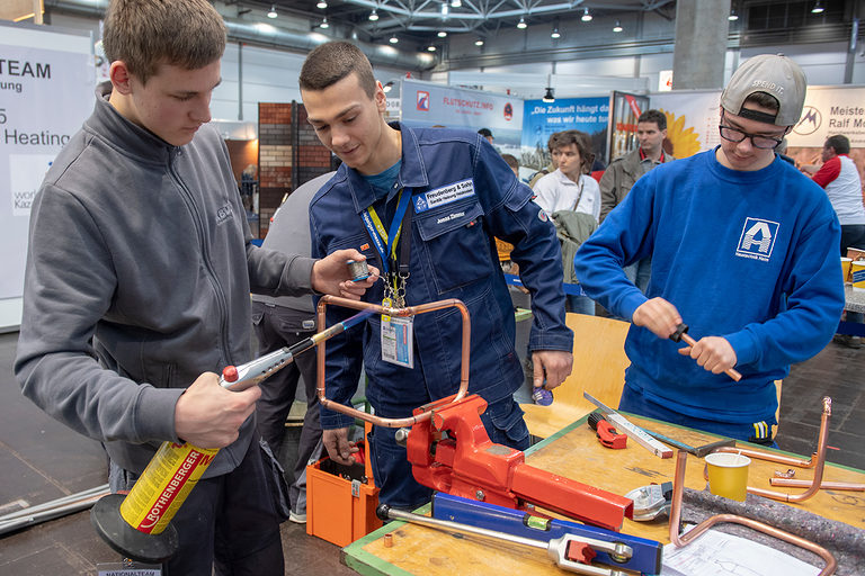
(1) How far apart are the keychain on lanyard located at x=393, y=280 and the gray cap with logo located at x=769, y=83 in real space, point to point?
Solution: 0.93 meters.
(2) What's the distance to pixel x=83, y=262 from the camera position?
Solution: 1.55 meters.
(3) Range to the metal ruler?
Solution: 1.89 meters.
